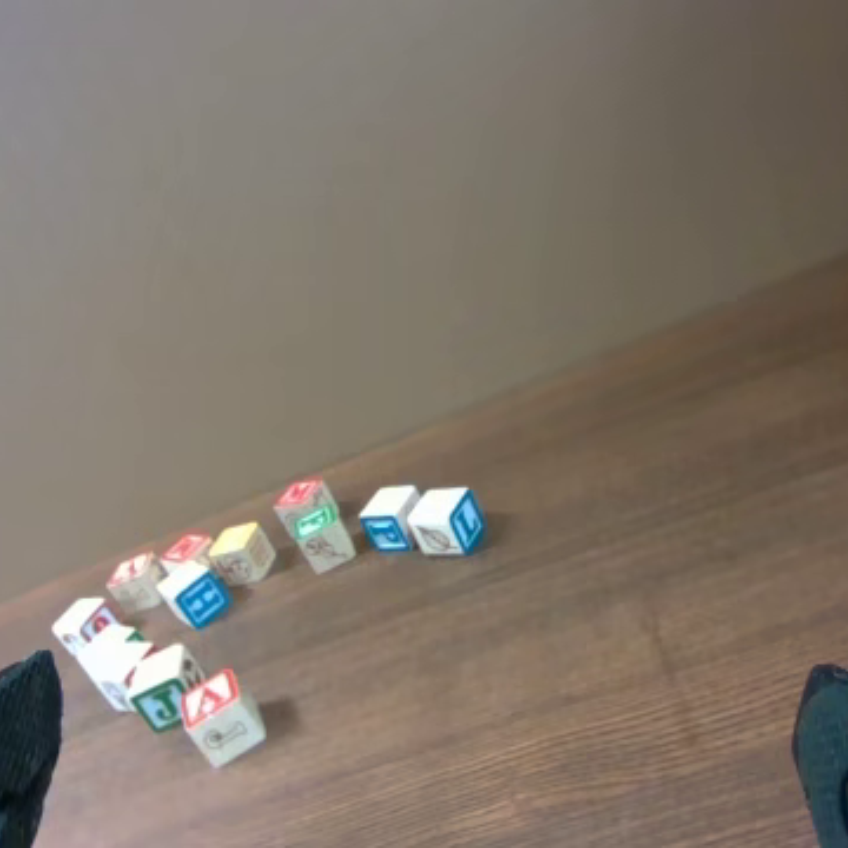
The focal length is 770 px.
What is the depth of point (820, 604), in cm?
31.6
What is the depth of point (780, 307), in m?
0.563
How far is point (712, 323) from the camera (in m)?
0.585
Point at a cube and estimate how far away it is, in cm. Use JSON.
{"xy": [448, 526], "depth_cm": 44.1}
